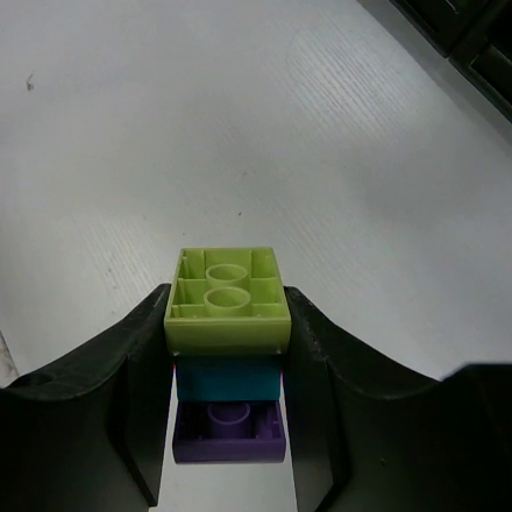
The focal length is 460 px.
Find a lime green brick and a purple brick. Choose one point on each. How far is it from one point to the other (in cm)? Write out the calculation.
Lime green brick: at (227, 308), depth ~ 11.9 cm
Purple brick: at (235, 431), depth ~ 12.7 cm
Gap across the image ~ 3.6 cm
Depth gap = 12.7 - 11.9 = 0.8 cm
Total distance = sqrt(gap across the image**2 + depth gap**2) = sqrt(3.6**2 + 0.8**2) = 3.7 cm
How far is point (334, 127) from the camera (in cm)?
34.9
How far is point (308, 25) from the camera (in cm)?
37.1
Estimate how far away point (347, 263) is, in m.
0.327
